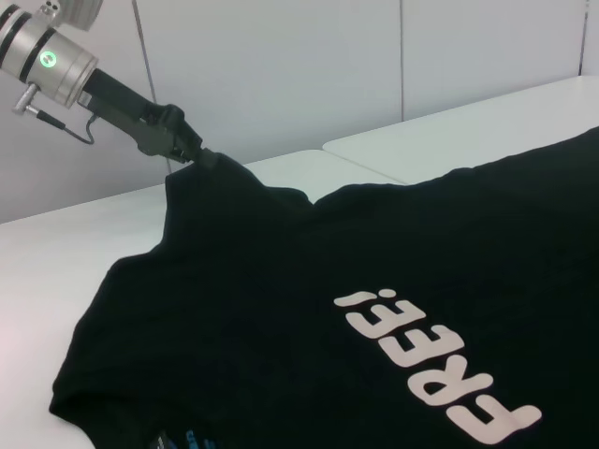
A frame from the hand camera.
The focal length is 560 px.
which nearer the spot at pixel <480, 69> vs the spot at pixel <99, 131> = the spot at pixel <99, 131>
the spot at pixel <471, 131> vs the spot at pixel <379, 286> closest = the spot at pixel <379, 286>
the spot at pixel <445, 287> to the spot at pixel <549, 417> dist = 150 mm
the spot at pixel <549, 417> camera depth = 316 mm
